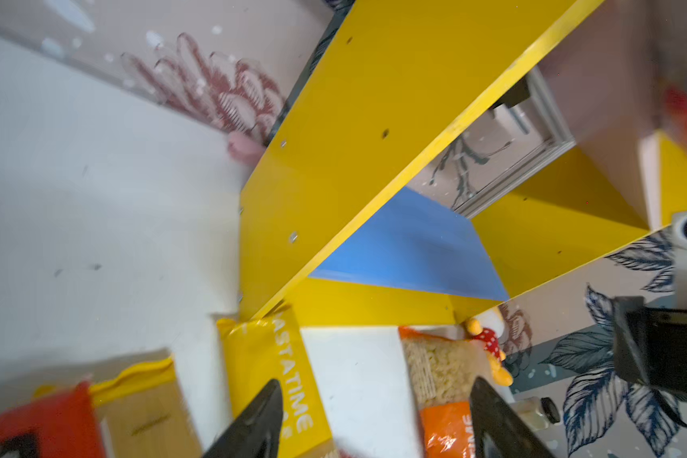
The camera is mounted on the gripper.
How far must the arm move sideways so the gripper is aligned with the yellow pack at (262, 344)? 11.9 cm to the left
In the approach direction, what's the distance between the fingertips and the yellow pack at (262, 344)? 15.4 cm
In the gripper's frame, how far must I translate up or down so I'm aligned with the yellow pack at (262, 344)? 14.5 cm down
